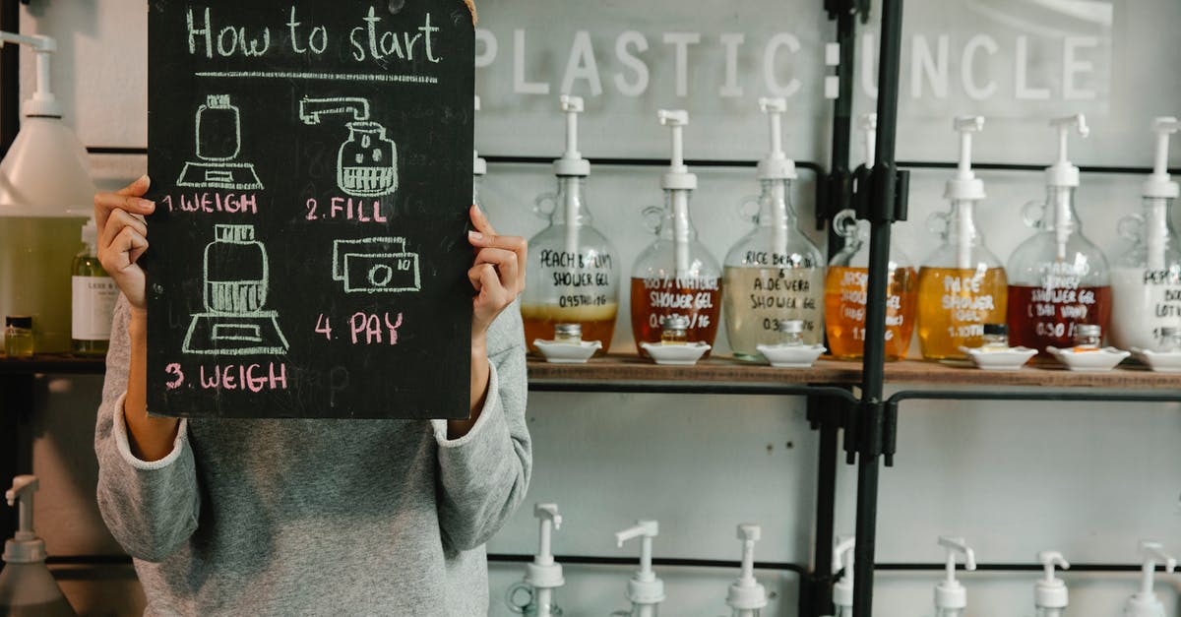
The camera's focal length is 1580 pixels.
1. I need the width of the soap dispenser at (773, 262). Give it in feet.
Around 0.4 ft across.
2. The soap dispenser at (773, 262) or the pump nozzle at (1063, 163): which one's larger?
Looks like the soap dispenser.
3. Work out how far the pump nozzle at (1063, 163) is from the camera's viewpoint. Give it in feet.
7.5 ft.
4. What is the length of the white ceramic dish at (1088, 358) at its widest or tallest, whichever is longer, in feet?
Roughly 0.4 ft at its longest.
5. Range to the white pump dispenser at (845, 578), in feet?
Looks like 7.6 ft.
